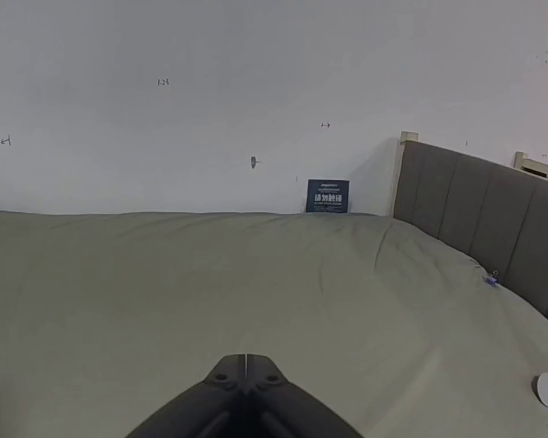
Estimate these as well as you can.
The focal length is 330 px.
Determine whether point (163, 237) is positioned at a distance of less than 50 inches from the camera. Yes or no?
Yes
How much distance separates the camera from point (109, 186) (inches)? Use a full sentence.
The camera sees point (109, 186) at a depth of 44 inches.
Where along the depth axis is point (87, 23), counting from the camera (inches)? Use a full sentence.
The z-distance from the camera to point (87, 23) is 36 inches.
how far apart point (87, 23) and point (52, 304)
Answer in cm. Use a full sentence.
The 3D distance between point (87, 23) and point (52, 304) comes to 97 centimeters.
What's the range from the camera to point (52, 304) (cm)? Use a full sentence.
The camera is separated from point (52, 304) by 55 centimeters.
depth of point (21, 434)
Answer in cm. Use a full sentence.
Measured from the camera, point (21, 434) is 28 centimeters away.
